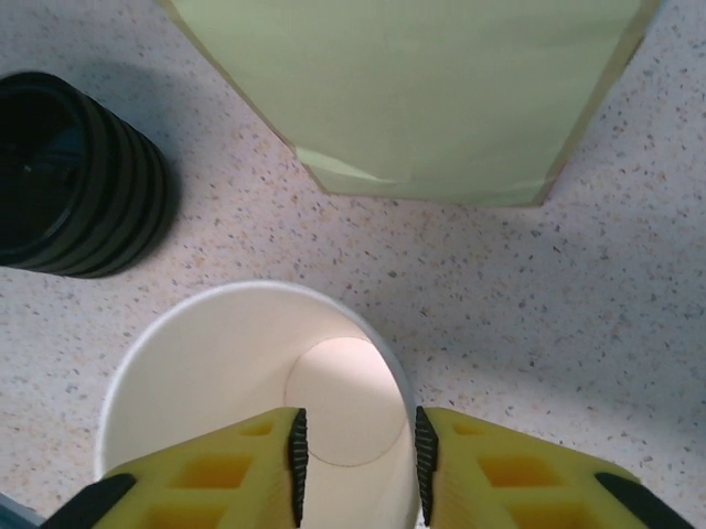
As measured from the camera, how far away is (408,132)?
0.136m

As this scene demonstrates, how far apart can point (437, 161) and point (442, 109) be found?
1.25 inches

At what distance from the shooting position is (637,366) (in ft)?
0.615

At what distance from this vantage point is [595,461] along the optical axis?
6.7 centimetres

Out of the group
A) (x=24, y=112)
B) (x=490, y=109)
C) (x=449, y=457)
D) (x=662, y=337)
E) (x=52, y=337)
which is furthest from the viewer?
(x=52, y=337)

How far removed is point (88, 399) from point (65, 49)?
0.764 feet

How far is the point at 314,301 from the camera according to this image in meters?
0.122

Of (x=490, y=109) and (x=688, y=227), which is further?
(x=688, y=227)

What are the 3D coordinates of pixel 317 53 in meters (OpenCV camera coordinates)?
(-0.009, -0.054, 0.107)

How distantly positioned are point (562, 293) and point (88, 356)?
0.844ft

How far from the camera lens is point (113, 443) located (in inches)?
4.58

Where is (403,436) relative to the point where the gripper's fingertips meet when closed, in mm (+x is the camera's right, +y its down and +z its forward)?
(21, 43, 106)

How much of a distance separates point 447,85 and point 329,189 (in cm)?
11.1

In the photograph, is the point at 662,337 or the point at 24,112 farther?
the point at 24,112

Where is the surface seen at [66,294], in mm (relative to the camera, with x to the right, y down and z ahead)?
(-173, 16, 258)

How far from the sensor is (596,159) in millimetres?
205

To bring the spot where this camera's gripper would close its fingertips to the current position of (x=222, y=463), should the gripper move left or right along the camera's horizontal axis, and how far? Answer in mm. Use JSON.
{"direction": "left", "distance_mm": 24}

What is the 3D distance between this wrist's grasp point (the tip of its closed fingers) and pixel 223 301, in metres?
0.054

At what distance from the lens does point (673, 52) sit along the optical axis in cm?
20.5

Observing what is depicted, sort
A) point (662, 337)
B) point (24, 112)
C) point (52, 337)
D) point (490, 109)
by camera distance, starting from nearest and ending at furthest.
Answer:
point (490, 109), point (662, 337), point (24, 112), point (52, 337)

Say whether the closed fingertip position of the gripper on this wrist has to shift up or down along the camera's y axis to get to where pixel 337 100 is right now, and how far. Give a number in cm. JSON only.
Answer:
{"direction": "up", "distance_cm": 8.4}

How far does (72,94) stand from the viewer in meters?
0.190

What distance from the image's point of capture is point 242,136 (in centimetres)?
24.9

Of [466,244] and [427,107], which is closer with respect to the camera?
[427,107]

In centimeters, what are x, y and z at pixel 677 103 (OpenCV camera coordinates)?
(15.2, -7.8, 20.1)

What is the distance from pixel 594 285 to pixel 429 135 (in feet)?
0.382

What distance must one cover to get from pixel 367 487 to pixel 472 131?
0.152 meters
